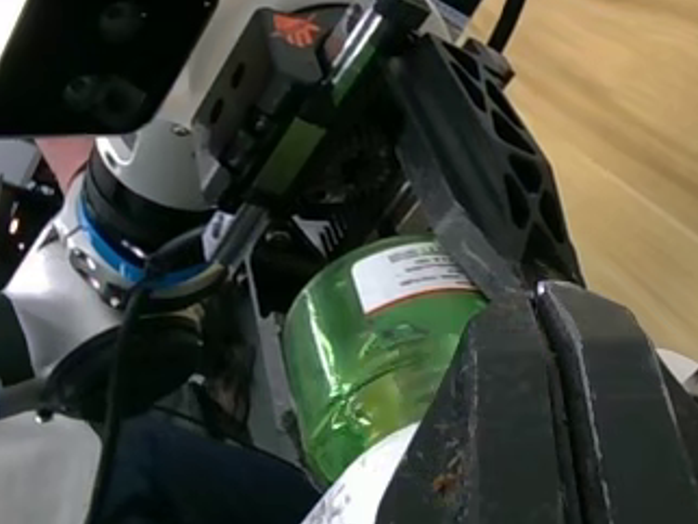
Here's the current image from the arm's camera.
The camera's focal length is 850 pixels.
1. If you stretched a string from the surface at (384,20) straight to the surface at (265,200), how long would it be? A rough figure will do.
5 cm
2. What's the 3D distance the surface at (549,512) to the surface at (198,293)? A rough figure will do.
30 cm
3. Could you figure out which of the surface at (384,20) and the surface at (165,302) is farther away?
the surface at (165,302)
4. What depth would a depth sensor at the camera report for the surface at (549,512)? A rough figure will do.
6 cm
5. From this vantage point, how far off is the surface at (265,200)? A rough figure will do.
18 cm
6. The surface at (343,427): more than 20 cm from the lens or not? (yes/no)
no
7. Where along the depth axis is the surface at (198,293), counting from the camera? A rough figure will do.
35 cm
